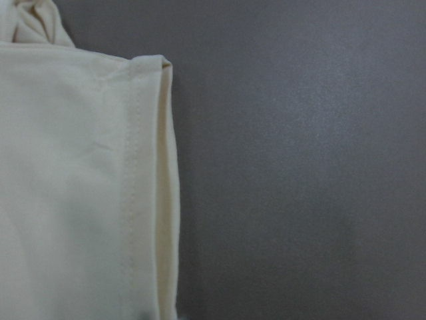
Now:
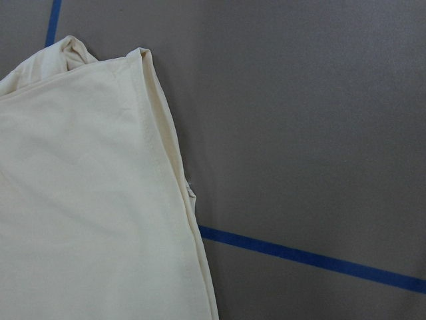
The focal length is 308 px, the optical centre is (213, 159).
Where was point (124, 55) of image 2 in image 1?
[125, 57]
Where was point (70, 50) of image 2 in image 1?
[30, 10]
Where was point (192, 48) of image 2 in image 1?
[238, 89]
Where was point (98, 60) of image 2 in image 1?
[76, 46]
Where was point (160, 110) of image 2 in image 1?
[165, 169]
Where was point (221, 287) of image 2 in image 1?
out of view
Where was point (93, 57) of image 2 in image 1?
[68, 37]
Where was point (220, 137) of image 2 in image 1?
[248, 241]
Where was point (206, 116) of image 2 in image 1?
[232, 200]
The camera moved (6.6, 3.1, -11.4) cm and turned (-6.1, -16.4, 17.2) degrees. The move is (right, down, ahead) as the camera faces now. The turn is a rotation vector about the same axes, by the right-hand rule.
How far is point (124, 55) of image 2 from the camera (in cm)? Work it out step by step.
Same point in image 1: (125, 57)
Lens distortion: small
Without the rotation = (125, 57) rotated by (6.1, 16.4, -17.2) degrees = (182, 44)
Disparity in x = 182 - 124 = 58 px
Pixels from centre = 182 - 213 = -31 px
Depth = (focal length · move right - pixels from centre · move ahead) / disparity = (308 · 6.6 - (-31) · (-11.4)) / 58 = (2032.8 - 353.4) / 58 = 1679.4 / 58 = 29.0 cm
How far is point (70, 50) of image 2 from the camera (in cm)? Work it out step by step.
Same point in image 1: (30, 10)
Lens distortion: small
Without the rotation = (30, 10) rotated by (6.1, 16.4, -17.2) degrees = (92, 35)
Disparity in x = 92 - 70 = 22 px
Pixels from centre = 92 - 213 = -121 px
Depth = (focal length · move right - pixels from centre · move ahead) / disparity = (308 · 6.6 - (-121) · (-11.4)) / 22 = (2032.8 - 1379.4) / 22 = 653.4 / 22 = 29.7 cm
